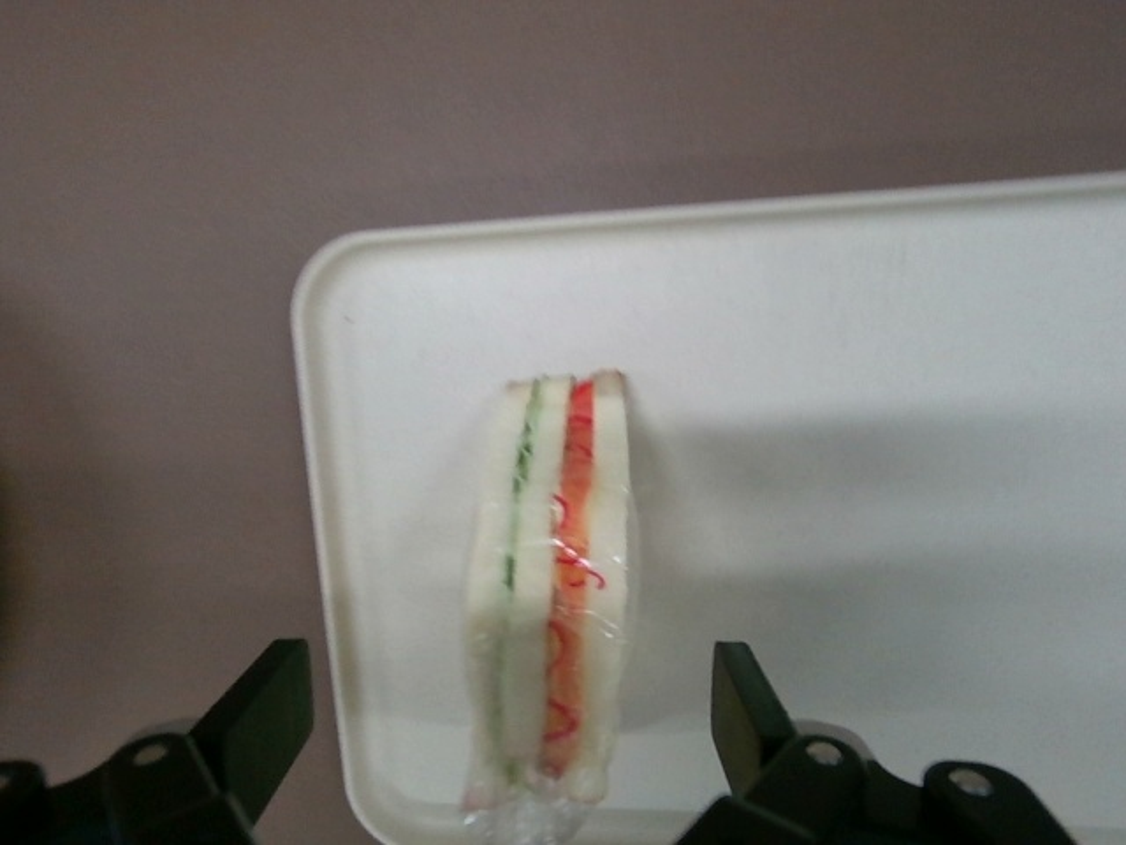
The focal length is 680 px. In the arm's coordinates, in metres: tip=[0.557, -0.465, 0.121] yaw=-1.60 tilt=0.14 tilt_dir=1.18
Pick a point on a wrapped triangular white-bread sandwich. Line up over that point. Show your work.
Wrapped triangular white-bread sandwich: at (548, 592)
Going straight down, the gripper lands at: (537, 606)
Gap right in the picture ~ 0.003 m
Gap up in the picture ~ 0.003 m
Picture right, in the arm's axes = (cos(yaw), sin(yaw)) = (cos(-1.60), sin(-1.60)) = (-0.029, -1.000)
Picture up, in the arm's axes = (-sin(yaw), cos(yaw)) = (1.000, -0.029)
Move = gap right * picture right + gap up * picture up = 0.003 * (-0.029, -1.000) + 0.003 * (1.000, -0.029) = (0.003, -0.003) m
Target = tip + move = (0.557, -0.465) + (0.003, -0.003) = (0.560, -0.468) m
Length of the move = sqrt(0.003**2 + (-0.003)**2) = 0.004 m
Lined up to begin with (within 0.02 m)? 0.004 < 0.02, so yes
